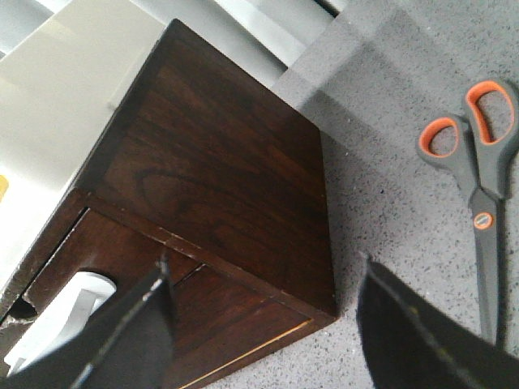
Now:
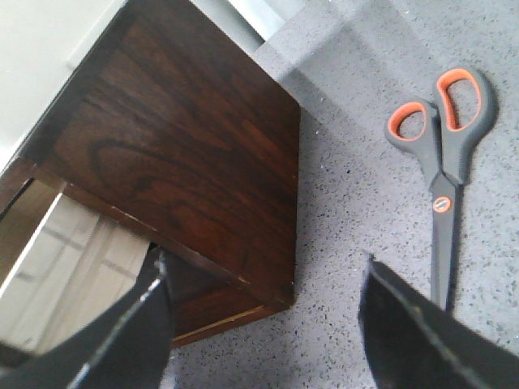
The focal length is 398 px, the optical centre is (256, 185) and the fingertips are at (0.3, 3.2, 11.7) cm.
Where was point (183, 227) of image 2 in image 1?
[225, 244]
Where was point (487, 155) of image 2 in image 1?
out of view
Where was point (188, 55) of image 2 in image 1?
[212, 91]
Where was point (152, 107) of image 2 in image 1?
[186, 138]
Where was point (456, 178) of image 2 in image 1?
[496, 193]
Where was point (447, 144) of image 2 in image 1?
[482, 158]
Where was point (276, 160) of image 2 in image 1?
[303, 180]
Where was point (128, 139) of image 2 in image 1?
[167, 167]
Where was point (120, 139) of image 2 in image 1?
[160, 168]
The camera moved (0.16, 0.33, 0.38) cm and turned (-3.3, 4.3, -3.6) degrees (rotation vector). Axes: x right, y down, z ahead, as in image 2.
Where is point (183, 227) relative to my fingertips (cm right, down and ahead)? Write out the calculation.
In image 1: (225, 244)
Lens distortion: small
Without the rotation = (225, 244) rotated by (3.3, -4.3, 3.6) degrees = (192, 218)
Shift in x = 192 − 183 = 9 px, too small to triangulate
Estimated depth ≈ 25.3 cm
Right of the camera = (x − centre x) × depth ÷ focal length = (183 − 256) × 25.3 ÷ 398 = -4.6 cm
Down from the camera = (y − centre y) × depth ÷ focal length = (227 − 185) × 25.3 ÷ 398 = 2.7 cm
From the fingertips = (right, down, depth) − fingertips = (-4.6, 2.7, 25.3) − (0.3, 3.2, 11.7) = (-4.9, -0.5, 13.6) cm
Between the fingers? no
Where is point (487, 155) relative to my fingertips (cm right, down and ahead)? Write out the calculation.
In image 1: out of view, so can't triangulate
Estimated depth ≈ 25.3 cm
Right of the camera ≈ 14.5 cm
Down from the camera ≈ -1.9 cm
From the fingertips = (right, down, depth) − fingertips = (14.5, -1.9, 25.3) − (0.3, 3.2, 11.7) = (14.2, -5.1, 13.6) cm
Between the fingers? no
